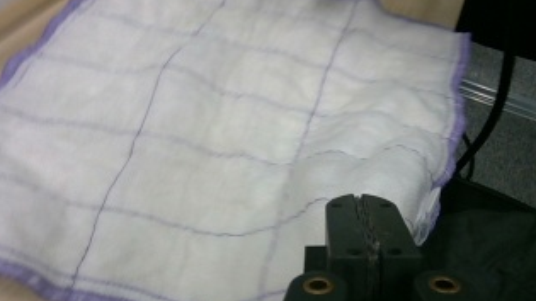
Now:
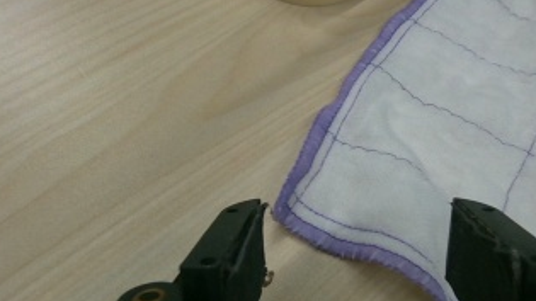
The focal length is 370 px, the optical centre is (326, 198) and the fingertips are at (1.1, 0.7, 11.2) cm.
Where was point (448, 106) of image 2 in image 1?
[65, 117]
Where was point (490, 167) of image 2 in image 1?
[105, 155]
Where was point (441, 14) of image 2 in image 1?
[67, 42]
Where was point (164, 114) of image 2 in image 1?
out of view
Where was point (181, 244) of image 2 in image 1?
out of view
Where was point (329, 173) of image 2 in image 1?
out of view
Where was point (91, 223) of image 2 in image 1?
out of view
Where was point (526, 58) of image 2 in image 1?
[145, 59]
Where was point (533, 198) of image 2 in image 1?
[141, 168]
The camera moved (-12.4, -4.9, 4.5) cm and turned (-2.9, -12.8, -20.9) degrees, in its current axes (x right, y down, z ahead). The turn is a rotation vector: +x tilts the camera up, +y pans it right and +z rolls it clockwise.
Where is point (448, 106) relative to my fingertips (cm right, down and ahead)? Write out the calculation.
Match in image 1: (65, 117)
Lens distortion: small
Without the rotation = (65, 117) rotated by (2.9, 12.8, 20.9) degrees = (212, 41)
Parallax in x = 212 - 448 = -236 px
Pixels from centre = 212 - 326 = -114 px
Depth = (focal length * move right - pixels from centre * move ahead) / parallax = (370 * (-12.4) - (-114) * 4.5) / (-236) = (-4588 - (-513)) / (-236) = -4075 / (-236) = 17.3 cm
Right of the camera = (x - centre x) * depth / focal length = (448 - 326) * 17.3 / 370 = 5.7 cm
Down from the camera = (y - centre y) * depth / focal length = (106 - 198) * 17.3 / 370 = -4.3 cm
Offset = (right, down, depth) - fingertips = (5.7, -4.3, 17.3) - (1.1, 0.7, 11.2) = (4.6, -5.0, 6.1) cm
Between the fingers? no
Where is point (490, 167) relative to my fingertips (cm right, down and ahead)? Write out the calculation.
Match in image 1: (105, 155)
Lens distortion: small
Without the rotation = (105, 155) rotated by (2.9, 12.8, 20.9) degrees = (232, 85)
Parallax in x = 232 - 490 = -258 px
Pixels from centre = 232 - 326 = -94 px
Depth = (focal length * move right - pixels from centre * move ahead) / parallax = (370 * (-12.4) - (-94) * 4.5) / (-258) = (-4588 - (-423)) / (-258) = -4165 / (-258) = 16.1 cm
Right of the camera = (x - centre x) * depth / focal length = (490 - 326) * 16.1 / 370 = 7.1 cm
Down from the camera = (y - centre y) * depth / focal length = (167 - 198) * 16.1 / 370 = -1.3 cm
Offset = (right, down, depth) - fingertips = (7.1, -1.3, 16.1) - (1.1, 0.7, 11.2) = (6.0, -2.0, 4.9) cm
Between the fingers? no
